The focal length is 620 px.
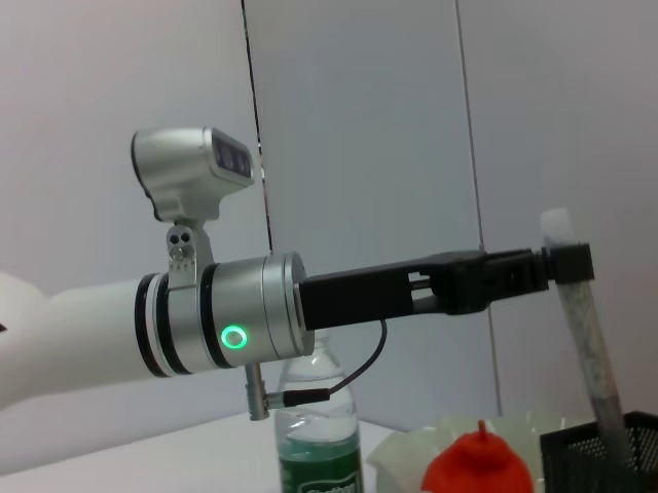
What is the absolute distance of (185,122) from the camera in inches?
34.00

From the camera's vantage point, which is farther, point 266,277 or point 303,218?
point 303,218

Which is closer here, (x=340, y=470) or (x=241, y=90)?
(x=340, y=470)

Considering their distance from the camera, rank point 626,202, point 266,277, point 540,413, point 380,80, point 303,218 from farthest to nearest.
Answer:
point 303,218, point 380,80, point 540,413, point 626,202, point 266,277

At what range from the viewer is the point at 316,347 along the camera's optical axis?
0.435 m

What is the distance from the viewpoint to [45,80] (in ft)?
2.523

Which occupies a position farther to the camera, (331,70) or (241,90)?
(241,90)

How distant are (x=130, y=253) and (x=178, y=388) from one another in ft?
0.638

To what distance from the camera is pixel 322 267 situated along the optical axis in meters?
0.831

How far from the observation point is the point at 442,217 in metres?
0.649

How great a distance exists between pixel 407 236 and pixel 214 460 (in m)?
0.331

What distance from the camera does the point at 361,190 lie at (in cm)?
75.1

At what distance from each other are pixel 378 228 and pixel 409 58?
0.193 metres

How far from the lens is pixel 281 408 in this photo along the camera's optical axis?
428mm

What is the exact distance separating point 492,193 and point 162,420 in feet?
1.740

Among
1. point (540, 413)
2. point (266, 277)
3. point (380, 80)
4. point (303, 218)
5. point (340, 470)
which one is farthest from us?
point (303, 218)

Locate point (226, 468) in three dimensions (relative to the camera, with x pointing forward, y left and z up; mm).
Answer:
(669, 116, -236)

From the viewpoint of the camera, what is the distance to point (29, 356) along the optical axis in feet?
1.136

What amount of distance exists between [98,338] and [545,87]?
16.22 inches

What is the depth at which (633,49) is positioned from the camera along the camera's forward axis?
47.7cm

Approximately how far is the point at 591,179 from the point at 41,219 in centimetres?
61.9

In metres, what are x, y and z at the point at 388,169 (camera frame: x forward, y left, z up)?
(0.709, -0.060, 0.089)

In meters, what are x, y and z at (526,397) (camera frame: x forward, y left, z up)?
(0.589, -0.179, -0.141)
